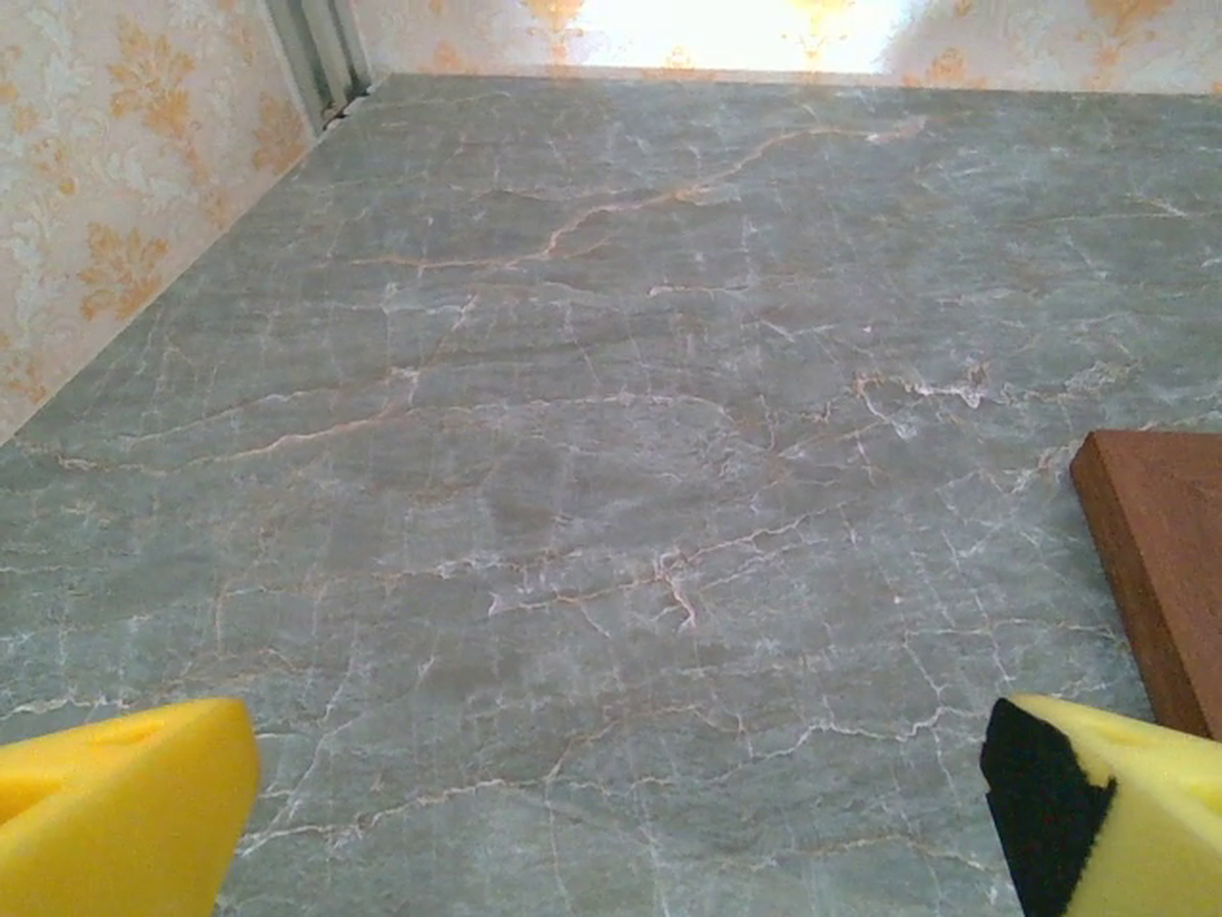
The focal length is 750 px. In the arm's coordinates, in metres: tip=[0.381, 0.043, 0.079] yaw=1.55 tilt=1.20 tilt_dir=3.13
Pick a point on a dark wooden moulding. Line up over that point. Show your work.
Dark wooden moulding: pixel (1148, 486)
Spot straight below the gripper: (630, 885)
Gap right in the image ~ 0.126 m
Gap up in the image ~ 0.080 m
Image right, in the arm's axes = (cos(yaw), sin(yaw)) = (cos(1.55), sin(1.55)) = (0.021, 1.000)
Image up, in the arm's axes = (-sin(yaw), cos(yaw)) = (-1.000, 0.021)
Move = gap right * image right + gap up * image up = 0.126 * (0.021, 1.000) + 0.080 * (-1.000, 0.021) = (-0.077, 0.128) m
Goal = tip + move = (0.381, 0.043) + (-0.077, 0.128) = (0.304, 0.171) m
Length of the move = sqrt((-0.077)**2 + 0.128**2) = 0.149 m
Lined up before moving (within 0.02 m)? 0.149 >= 0.02, so no
